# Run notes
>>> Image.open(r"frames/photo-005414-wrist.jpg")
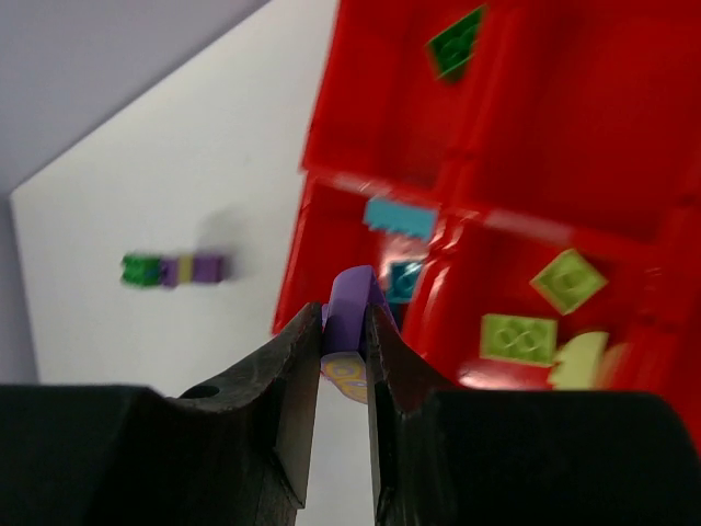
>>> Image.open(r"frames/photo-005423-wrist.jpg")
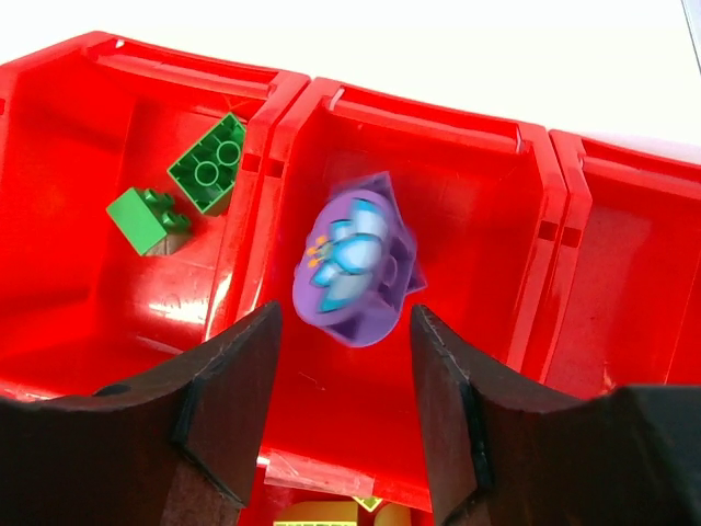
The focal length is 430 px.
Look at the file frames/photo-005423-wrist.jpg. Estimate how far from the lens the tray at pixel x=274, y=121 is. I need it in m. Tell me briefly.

0.175 m or so.

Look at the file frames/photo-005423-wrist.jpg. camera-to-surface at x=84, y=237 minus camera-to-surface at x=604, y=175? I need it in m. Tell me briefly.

0.033 m behind.

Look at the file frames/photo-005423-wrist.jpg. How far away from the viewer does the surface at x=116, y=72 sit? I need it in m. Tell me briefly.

Looks like 0.212 m.

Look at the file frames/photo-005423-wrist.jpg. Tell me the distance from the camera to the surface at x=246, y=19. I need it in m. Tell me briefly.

0.245 m.

